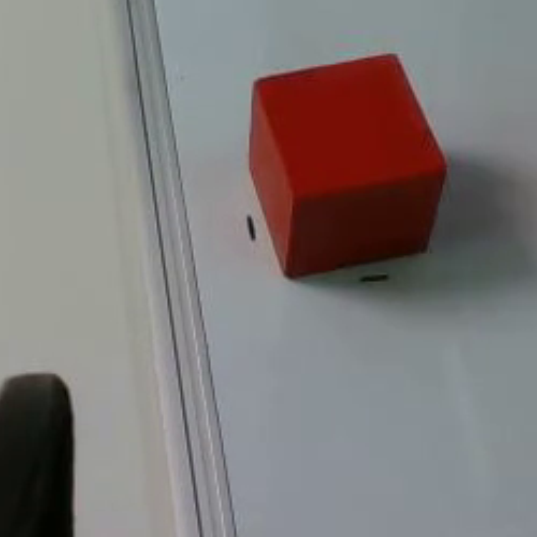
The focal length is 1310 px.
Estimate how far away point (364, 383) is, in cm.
41.1
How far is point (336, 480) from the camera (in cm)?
39.1
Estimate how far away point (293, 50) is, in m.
0.505
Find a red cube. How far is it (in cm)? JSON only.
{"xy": [346, 160], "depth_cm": 40.4}
